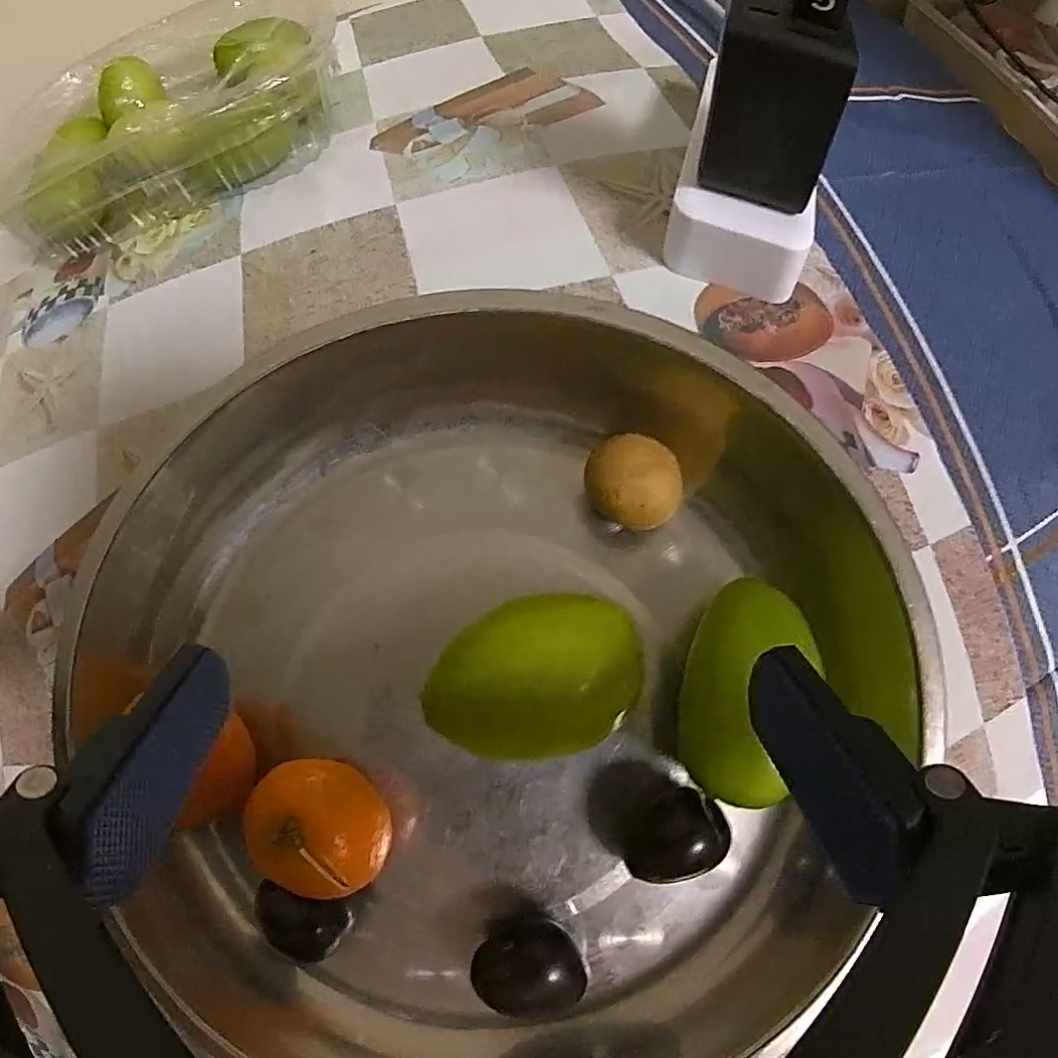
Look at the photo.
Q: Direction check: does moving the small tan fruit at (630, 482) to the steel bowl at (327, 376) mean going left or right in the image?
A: left
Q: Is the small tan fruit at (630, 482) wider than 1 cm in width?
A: yes
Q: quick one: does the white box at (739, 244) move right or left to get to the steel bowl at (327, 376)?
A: left
